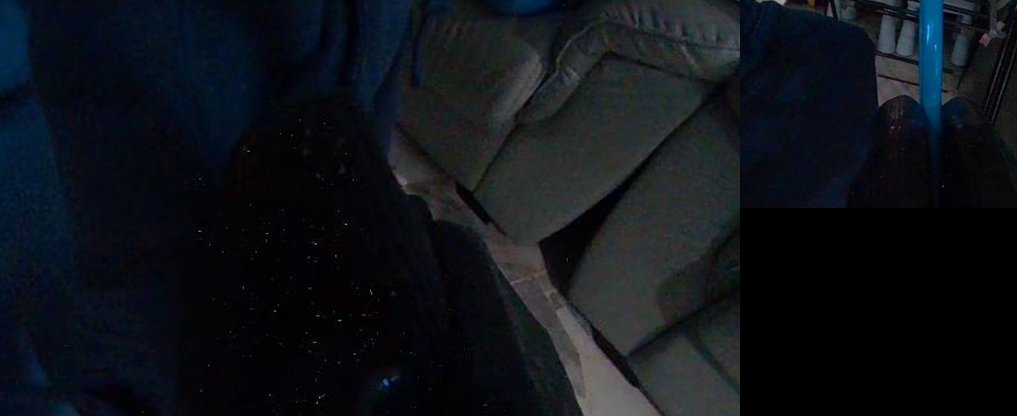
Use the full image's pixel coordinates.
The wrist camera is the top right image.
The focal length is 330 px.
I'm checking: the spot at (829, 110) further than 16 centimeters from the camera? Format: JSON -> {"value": true}
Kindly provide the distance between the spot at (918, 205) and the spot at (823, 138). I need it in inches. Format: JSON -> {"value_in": 10.1}
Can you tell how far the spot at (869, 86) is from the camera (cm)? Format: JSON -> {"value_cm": 31.9}
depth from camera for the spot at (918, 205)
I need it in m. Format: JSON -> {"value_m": 0.060}
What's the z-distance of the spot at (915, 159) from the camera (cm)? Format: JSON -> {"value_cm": 6.6}
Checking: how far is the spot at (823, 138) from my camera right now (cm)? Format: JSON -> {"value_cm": 30.9}
